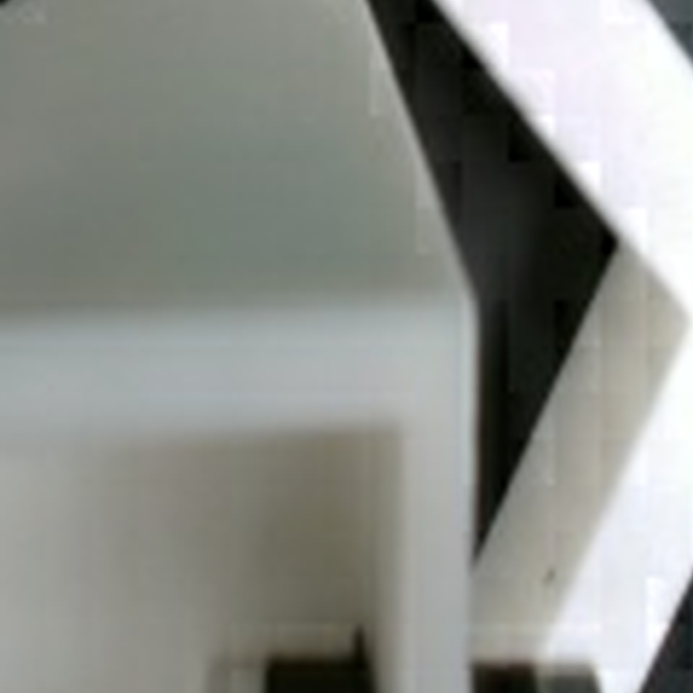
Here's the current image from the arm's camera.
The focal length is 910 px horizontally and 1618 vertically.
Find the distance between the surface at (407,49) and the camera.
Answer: I'd estimate 180 millimeters.
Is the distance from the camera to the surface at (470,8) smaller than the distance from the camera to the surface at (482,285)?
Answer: yes
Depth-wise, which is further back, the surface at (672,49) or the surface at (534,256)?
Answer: The surface at (534,256) is the farther one.
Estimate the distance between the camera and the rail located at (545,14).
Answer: Roughly 153 millimeters.
